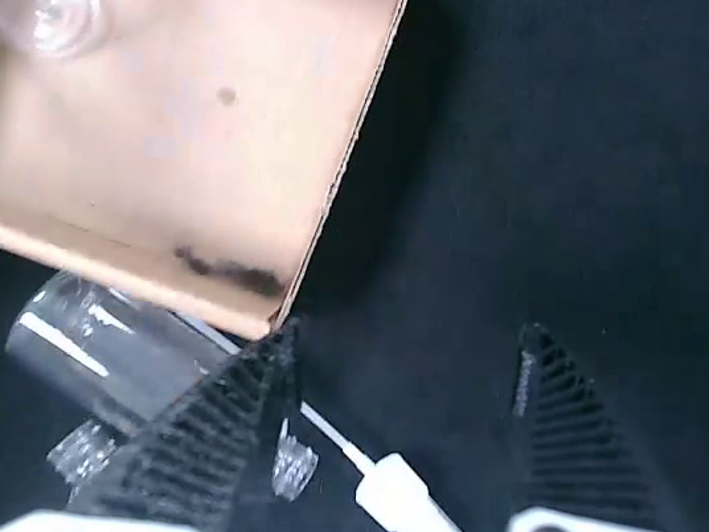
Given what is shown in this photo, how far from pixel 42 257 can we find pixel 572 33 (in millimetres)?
207

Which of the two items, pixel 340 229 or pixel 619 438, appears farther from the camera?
pixel 340 229

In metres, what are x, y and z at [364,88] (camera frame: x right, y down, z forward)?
(0.004, -0.068, 0.230)

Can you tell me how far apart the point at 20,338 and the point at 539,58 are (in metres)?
0.223

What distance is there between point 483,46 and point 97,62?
5.83 inches

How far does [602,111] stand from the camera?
9.23 inches

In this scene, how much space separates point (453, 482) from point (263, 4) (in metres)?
0.199

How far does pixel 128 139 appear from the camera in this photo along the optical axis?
0.231 meters

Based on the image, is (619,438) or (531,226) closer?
(619,438)

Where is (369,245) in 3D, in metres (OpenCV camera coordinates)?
(0.006, -0.008, 0.234)

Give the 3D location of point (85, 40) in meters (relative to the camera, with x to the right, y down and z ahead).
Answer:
(-0.101, -0.085, 0.230)

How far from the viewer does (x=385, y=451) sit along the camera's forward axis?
233mm

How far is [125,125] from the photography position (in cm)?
23.1

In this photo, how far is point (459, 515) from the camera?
233mm

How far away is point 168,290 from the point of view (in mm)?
182

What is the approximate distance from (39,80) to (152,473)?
0.194 meters

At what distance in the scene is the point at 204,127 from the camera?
0.231 metres

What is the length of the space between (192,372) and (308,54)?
0.417 ft

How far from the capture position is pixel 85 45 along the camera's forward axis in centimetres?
23.0

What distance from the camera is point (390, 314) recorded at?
23.2 centimetres
